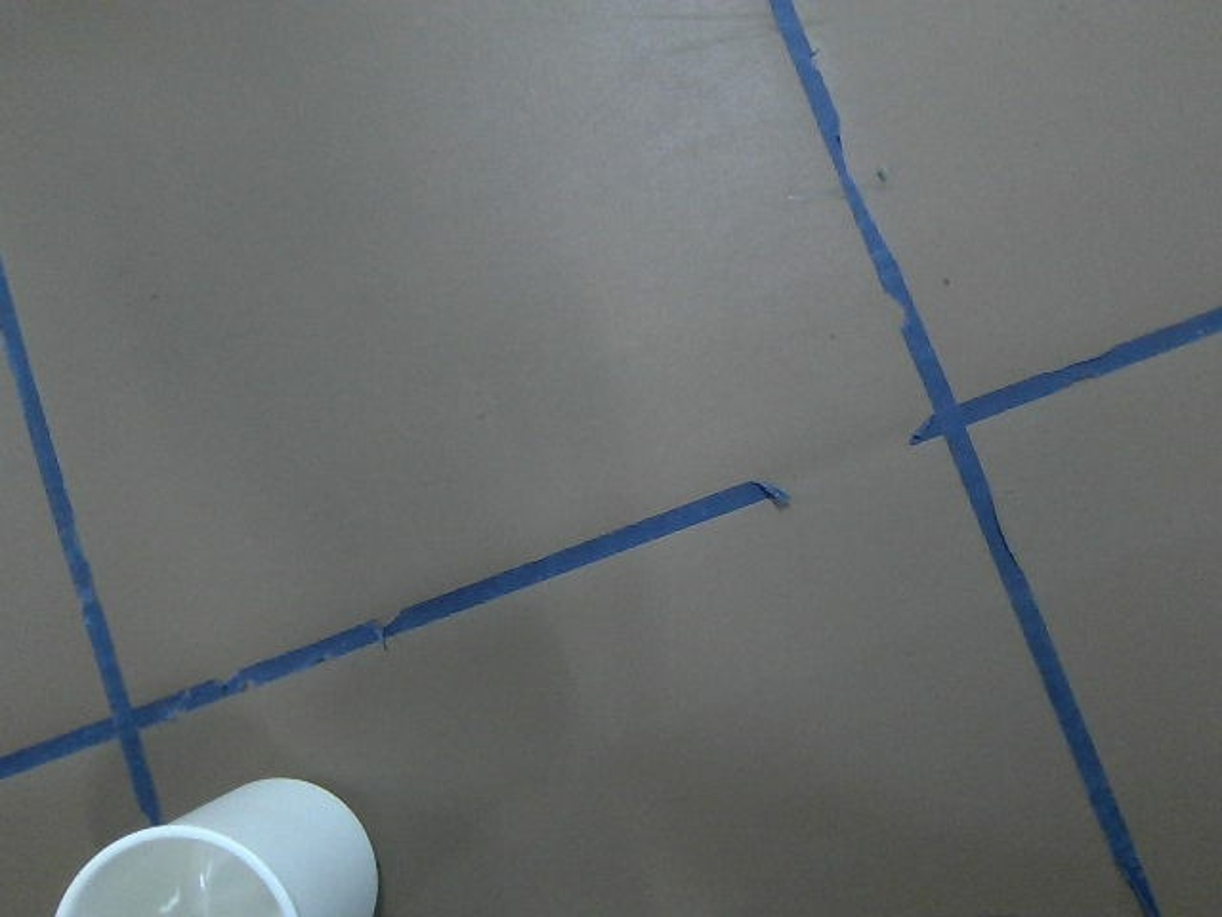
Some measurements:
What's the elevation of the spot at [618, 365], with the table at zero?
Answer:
About 0.000 metres
